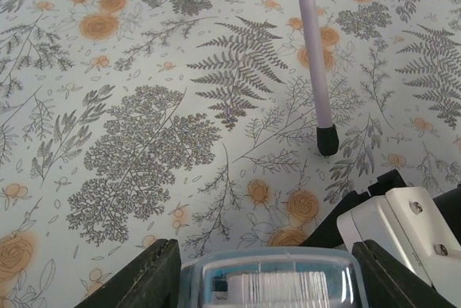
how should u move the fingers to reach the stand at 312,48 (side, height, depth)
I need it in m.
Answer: 0.037 m to the right / 0.016 m up / 0.215 m forward
